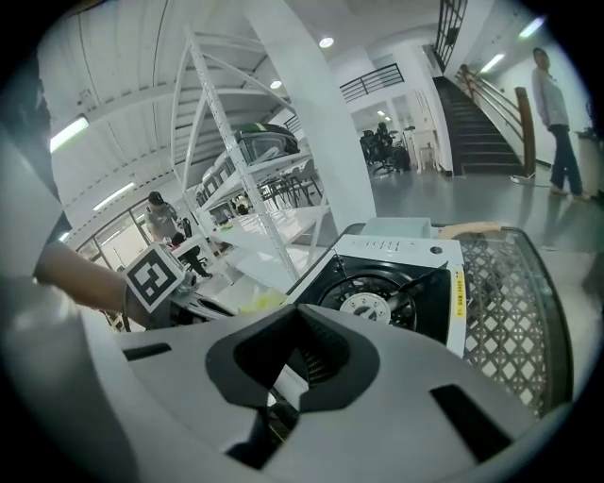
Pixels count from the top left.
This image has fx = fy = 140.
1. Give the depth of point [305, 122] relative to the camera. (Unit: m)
It's 0.68 m away.
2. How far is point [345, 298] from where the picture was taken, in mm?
Maybe 200 mm.
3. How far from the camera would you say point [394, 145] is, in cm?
The camera is 247 cm from point [394, 145].
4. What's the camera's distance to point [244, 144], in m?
Approximately 0.62 m.
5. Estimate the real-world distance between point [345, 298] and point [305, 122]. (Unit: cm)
They're about 88 cm apart.
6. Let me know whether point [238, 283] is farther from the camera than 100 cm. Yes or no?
yes
